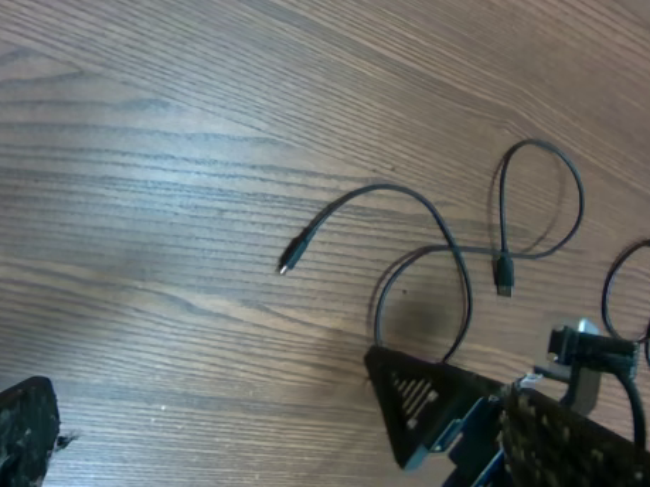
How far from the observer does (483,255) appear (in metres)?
0.444

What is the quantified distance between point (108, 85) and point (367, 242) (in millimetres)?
222

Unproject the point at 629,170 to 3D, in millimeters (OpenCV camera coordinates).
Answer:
(337, -81, 537)

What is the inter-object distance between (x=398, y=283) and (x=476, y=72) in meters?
0.200

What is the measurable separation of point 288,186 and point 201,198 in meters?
0.066

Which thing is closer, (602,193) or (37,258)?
(37,258)

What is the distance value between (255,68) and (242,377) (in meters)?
0.225

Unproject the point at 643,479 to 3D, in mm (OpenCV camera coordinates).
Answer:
(42, 31, 64)

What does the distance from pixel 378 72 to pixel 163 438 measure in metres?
0.320

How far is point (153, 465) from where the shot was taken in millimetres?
314

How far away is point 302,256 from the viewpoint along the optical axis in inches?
13.91

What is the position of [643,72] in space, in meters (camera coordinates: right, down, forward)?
(0.349, -0.188, 0.533)

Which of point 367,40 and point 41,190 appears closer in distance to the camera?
point 41,190

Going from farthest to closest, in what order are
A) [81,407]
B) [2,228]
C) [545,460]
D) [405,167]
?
[405,167] → [81,407] → [2,228] → [545,460]

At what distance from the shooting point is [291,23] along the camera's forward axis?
332mm

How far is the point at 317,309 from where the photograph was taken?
1.196 ft

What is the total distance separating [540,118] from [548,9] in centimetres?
10.3

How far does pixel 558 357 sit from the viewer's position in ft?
0.940

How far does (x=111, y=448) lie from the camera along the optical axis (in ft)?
0.980

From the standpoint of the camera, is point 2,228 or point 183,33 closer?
point 2,228

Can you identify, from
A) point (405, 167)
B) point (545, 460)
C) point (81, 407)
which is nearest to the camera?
point (545, 460)

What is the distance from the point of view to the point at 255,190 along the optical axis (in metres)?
0.331

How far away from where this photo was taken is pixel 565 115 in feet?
1.571
